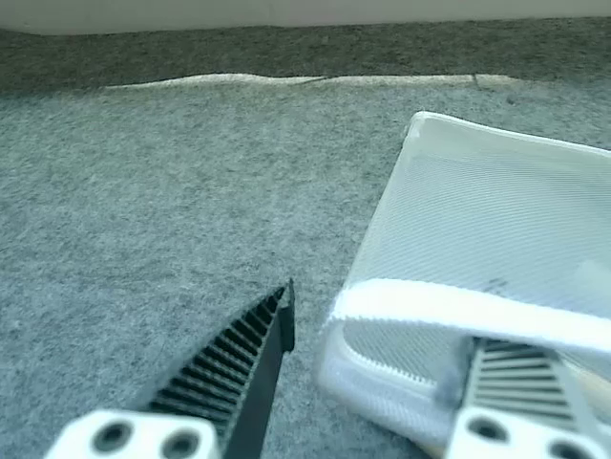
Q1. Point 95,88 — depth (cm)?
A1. 36.3cm

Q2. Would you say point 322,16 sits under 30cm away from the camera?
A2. No

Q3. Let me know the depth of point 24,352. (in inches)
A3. 8.3in

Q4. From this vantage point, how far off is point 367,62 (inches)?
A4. 14.2in

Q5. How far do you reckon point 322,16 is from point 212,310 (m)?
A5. 0.308m

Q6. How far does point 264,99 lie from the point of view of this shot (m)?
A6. 0.336m

